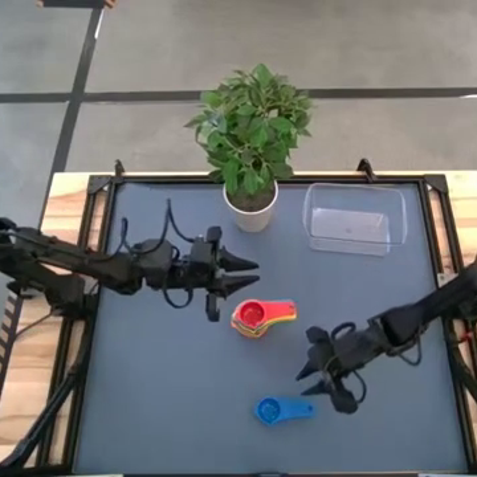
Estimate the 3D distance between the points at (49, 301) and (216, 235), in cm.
39.2
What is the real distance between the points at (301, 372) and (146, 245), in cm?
41.5
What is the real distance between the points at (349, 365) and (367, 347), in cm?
10.0
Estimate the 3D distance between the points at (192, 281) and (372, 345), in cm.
34.4
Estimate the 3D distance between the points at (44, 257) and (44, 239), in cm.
3.2
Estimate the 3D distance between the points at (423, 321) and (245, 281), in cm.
33.1
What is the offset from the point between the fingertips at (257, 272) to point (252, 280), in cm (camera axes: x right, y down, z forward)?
-1.0, 1.4, -1.0
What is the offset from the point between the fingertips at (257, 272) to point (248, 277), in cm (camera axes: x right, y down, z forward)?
-1.8, 0.9, -1.6
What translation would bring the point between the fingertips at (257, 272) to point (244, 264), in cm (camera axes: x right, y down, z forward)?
-2.6, -1.5, -0.1
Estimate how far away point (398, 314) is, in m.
0.79
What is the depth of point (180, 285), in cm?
80.2
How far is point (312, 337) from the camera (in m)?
0.88
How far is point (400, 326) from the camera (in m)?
0.78
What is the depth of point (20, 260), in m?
0.70
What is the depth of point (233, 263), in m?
0.82
